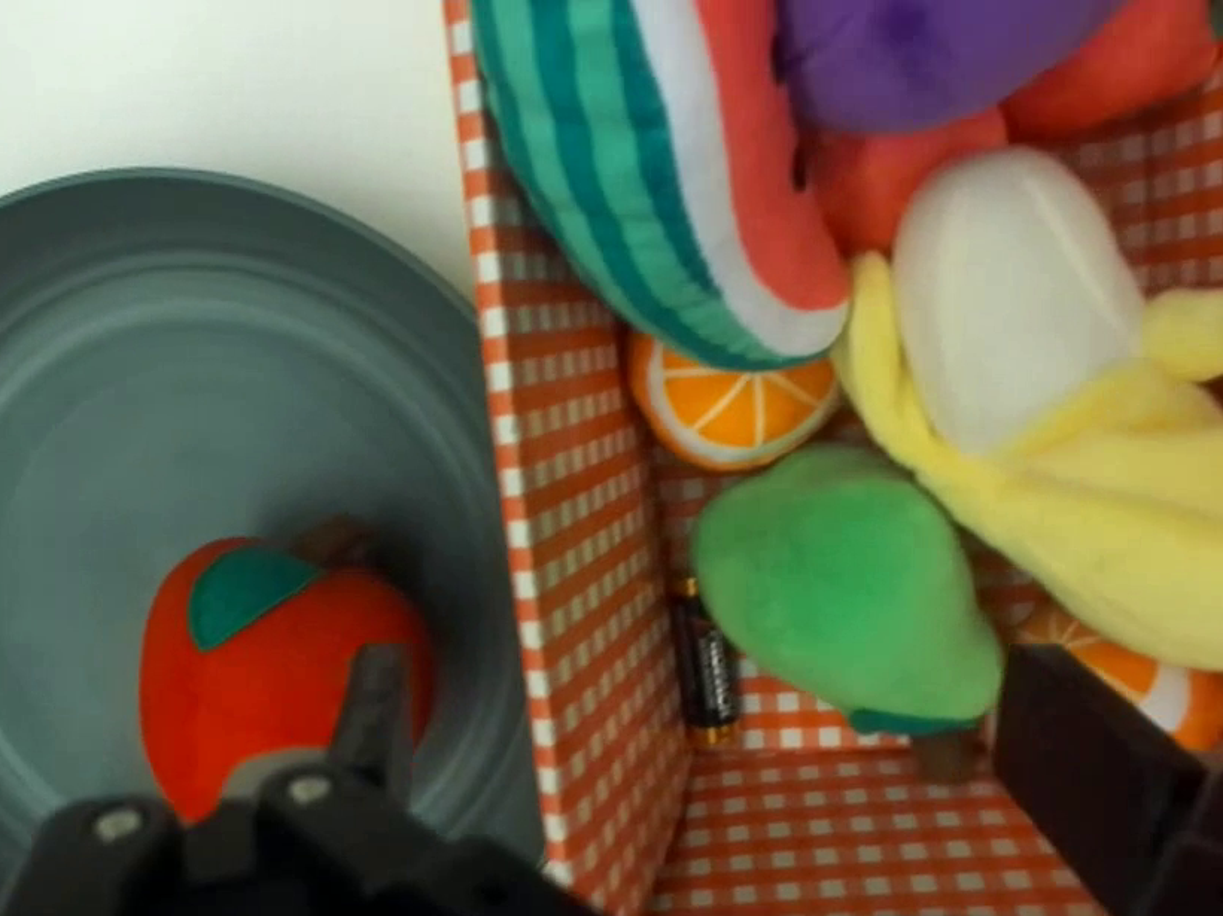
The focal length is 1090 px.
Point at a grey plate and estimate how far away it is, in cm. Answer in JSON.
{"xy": [157, 367], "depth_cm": 32.8}
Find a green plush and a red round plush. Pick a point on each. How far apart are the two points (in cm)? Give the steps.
Green plush: pixel (824, 548), depth: about 25.2 cm
Red round plush: pixel (242, 697), depth: about 26.2 cm
Difference in the image plane: about 14.1 cm
Depth difference = 26.2 - 25.2 = 1.0 cm
Straight-line distance = sqrt(difference in the image plane^2 + depth difference^2) = sqrt(14.1^2 + 1.0^2) = 14.1 cm
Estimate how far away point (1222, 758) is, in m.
0.266
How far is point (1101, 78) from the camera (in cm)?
23.5
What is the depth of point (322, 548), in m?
0.294
